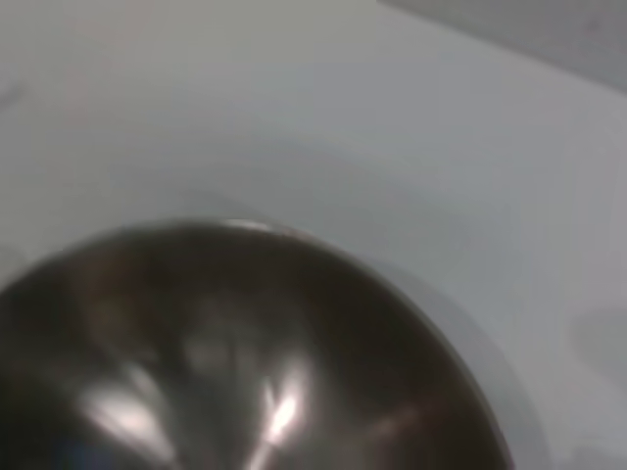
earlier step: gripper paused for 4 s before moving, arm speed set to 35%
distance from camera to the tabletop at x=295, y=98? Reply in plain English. Around 36.0 cm.
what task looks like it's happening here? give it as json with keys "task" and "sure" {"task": "maybe reaching toward or moving over a round metal container", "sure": false}
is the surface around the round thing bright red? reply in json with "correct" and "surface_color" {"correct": false, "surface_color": "pale grey or whitish"}
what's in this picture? a blurry close view of a shiny, dark metal bowl on a pale surface, with a grey area in the top right corner.
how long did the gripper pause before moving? 4 s
